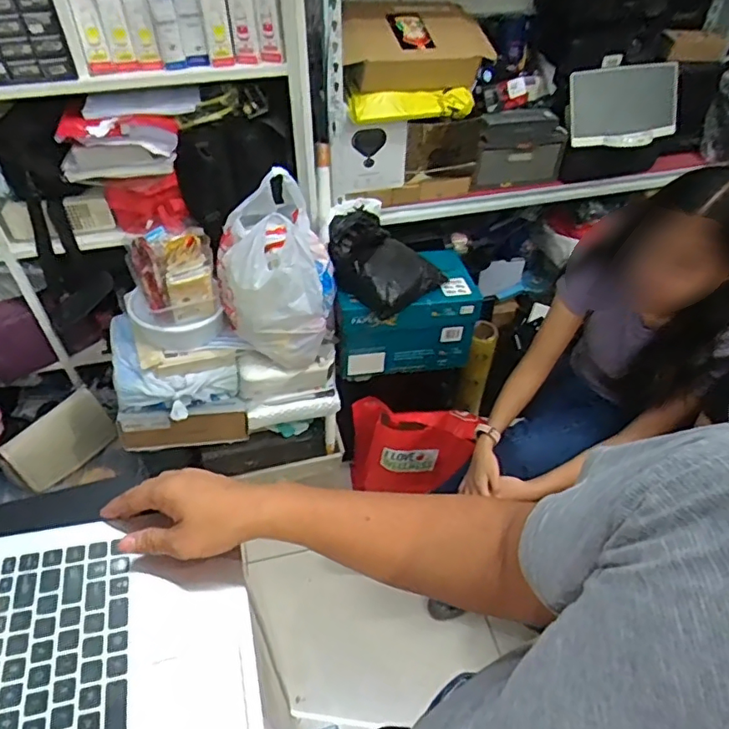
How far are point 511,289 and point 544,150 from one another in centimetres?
51.2

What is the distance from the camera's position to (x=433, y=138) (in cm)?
133.1

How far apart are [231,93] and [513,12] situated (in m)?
0.81

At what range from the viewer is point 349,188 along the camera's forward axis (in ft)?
4.50

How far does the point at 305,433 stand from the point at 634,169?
1.12 meters

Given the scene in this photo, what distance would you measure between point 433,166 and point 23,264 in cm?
100.2

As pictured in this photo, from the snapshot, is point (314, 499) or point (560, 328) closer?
point (314, 499)

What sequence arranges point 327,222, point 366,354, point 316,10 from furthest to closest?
1. point 366,354
2. point 327,222
3. point 316,10

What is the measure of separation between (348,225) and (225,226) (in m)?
0.28

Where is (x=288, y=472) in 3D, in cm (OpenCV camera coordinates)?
(-20.3, 29.1, 151.2)

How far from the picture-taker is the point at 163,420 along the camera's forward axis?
125.4 centimetres

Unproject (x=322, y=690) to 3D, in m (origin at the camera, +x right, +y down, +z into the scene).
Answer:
(-0.106, 0.817, 1.408)

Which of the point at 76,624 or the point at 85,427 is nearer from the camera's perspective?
the point at 76,624

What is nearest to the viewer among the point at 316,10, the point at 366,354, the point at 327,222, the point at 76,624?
the point at 76,624

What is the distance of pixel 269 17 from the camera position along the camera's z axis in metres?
1.07

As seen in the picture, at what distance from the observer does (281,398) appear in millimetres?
1340

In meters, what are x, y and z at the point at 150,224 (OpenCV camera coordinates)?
(-0.478, -0.312, 1.255)

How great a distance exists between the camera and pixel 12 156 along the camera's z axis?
3.773 feet

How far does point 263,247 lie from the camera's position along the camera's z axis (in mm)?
1146

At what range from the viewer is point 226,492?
502mm

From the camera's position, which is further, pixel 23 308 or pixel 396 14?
pixel 23 308

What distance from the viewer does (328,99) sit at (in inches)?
47.34

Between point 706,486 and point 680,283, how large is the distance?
2.247 ft
